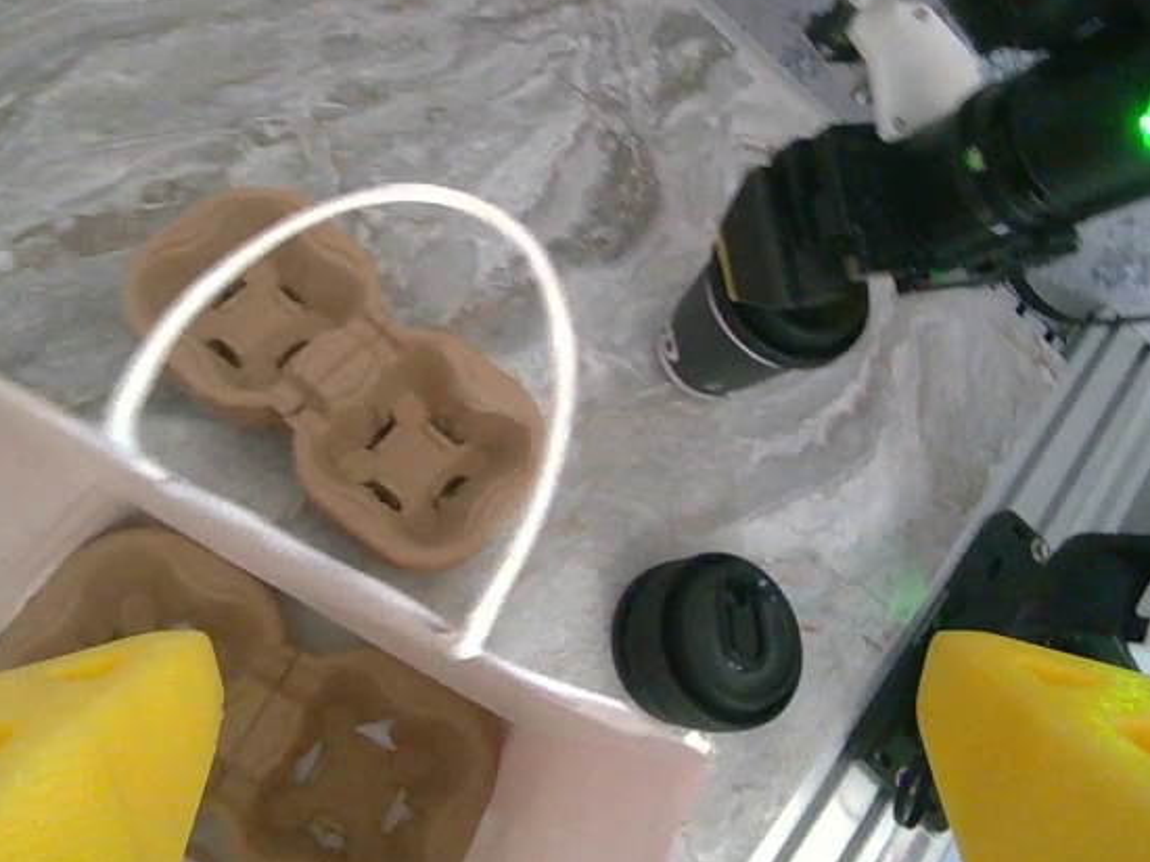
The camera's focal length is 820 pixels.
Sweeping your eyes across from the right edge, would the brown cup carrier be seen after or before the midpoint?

after

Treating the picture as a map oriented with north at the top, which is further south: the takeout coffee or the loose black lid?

the loose black lid

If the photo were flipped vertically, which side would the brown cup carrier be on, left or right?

left

